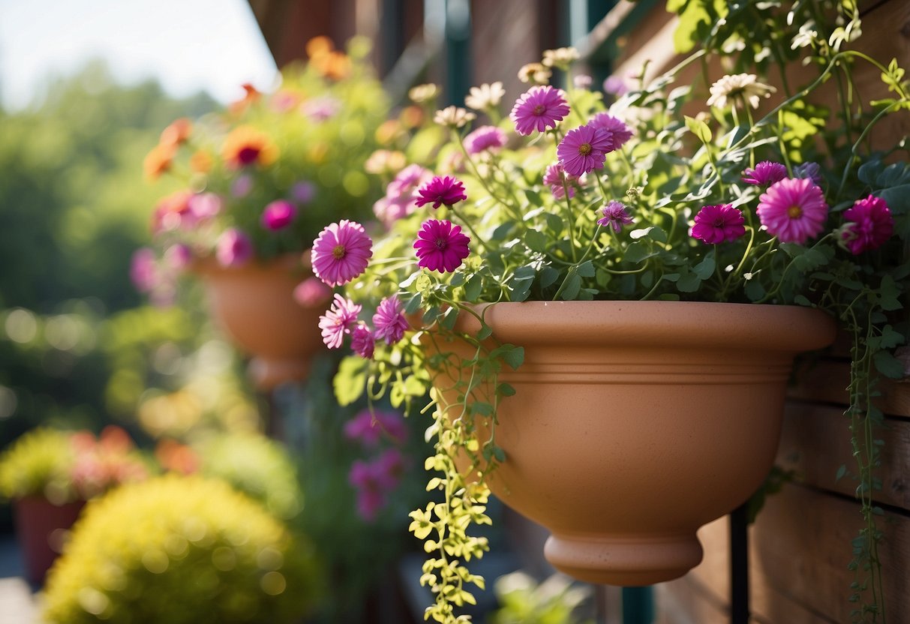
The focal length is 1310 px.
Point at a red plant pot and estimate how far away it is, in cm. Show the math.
Pixel: (43, 532)
Endpoints: (30, 582), (49, 501)
Size in the image = √((49 − 30)² + (582 − 501)²) = 83 px
True size ≈ 21.2 cm
Depth = focal length × true size ÷ size in the image = 1310 × 21.2 ÷ 83 = 334.6 cm
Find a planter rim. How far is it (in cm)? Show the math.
Pixel: (659, 325)
Endpoints: (460, 319), (836, 328)
Size in the image = √((836 − 460)² + (328 − 319)²) = 376 px
True size ≈ 32.5 cm
Depth = focal length × true size ÷ size in the image = 1310 × 32.5 ÷ 376 = 113.2 cm
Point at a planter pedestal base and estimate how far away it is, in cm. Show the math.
Pixel: (623, 556)
Endpoints: (545, 555), (700, 559)
Size in the image = √((700 − 545)² + (559 − 555)²) = 155 px
True size ≈ 14.3 cm
Depth = focal length × true size ÷ size in the image = 1310 × 14.3 ÷ 155 = 120.9 cm
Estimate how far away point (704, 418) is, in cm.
116.3
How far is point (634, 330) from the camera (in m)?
1.122
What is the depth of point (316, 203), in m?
2.022
